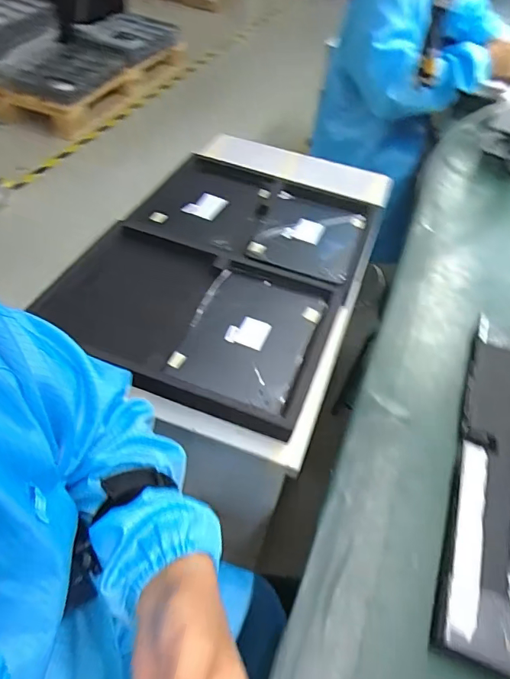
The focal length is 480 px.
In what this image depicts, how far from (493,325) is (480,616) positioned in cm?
33.9

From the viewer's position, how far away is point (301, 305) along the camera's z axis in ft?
2.517

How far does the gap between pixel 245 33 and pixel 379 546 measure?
104.76 inches

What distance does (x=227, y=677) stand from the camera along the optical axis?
0.877 feet

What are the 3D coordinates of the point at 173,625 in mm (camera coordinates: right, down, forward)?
(-46, 162, 269)

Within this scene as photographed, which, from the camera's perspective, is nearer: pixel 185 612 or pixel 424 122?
pixel 185 612

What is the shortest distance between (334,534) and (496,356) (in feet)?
0.946

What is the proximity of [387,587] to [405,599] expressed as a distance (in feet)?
0.053

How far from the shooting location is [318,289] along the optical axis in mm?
779

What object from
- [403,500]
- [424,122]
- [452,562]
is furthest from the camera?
[424,122]

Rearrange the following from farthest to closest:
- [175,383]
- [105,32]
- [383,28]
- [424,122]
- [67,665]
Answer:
1. [105,32]
2. [424,122]
3. [383,28]
4. [175,383]
5. [67,665]

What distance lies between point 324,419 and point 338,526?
876 millimetres

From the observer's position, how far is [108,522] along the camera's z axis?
0.338m

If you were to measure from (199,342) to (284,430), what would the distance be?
180mm

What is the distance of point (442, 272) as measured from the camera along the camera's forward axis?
0.698 m

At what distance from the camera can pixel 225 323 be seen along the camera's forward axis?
719mm

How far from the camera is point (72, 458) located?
394 millimetres

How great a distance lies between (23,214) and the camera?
5.535 ft

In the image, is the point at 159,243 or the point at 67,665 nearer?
the point at 67,665

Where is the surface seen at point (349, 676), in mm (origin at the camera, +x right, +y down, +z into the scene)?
(72, 256, 361)

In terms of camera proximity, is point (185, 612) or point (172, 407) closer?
point (185, 612)

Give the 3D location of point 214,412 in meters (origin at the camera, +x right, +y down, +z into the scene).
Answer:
(-0.054, 0.097, 0.636)

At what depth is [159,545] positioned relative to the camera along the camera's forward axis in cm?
34.1
